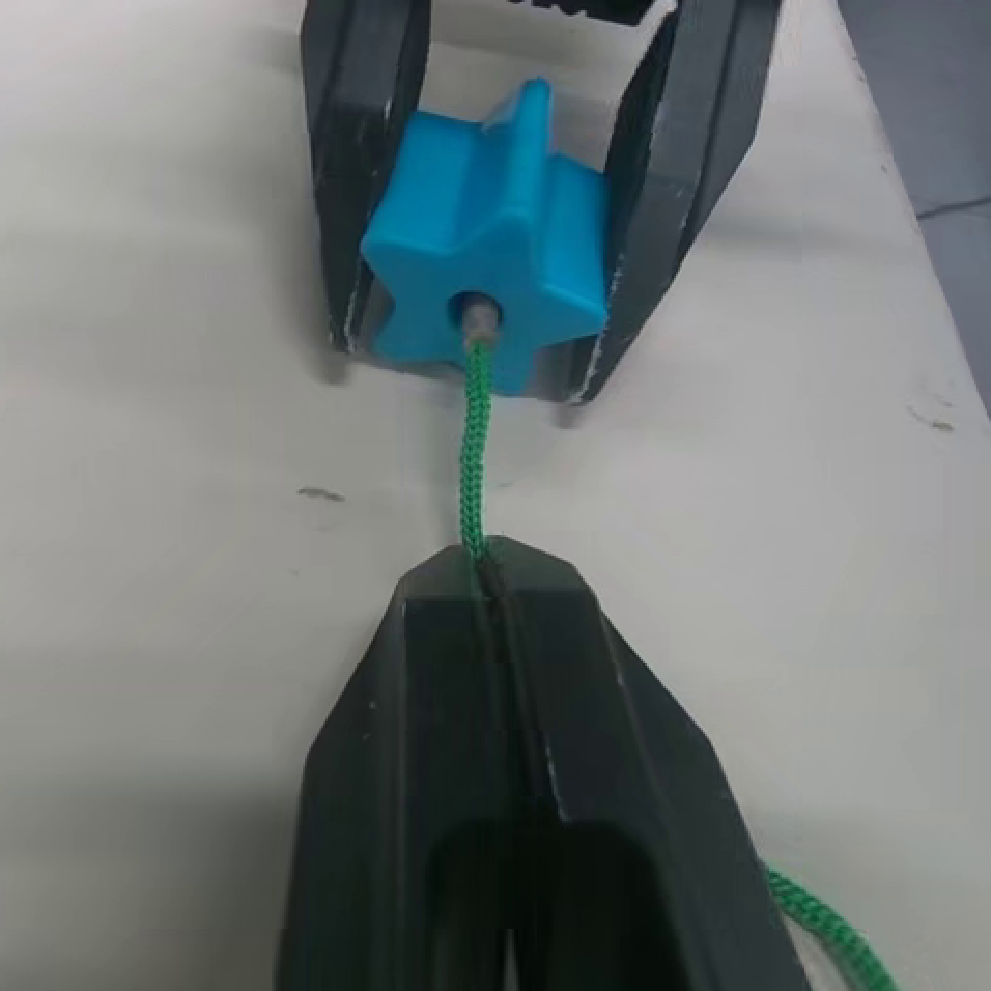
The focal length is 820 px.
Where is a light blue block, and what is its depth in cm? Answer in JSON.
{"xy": [484, 212], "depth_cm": 9.7}
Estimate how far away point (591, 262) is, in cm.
10.5
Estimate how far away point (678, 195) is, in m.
0.101
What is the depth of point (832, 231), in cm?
14.9
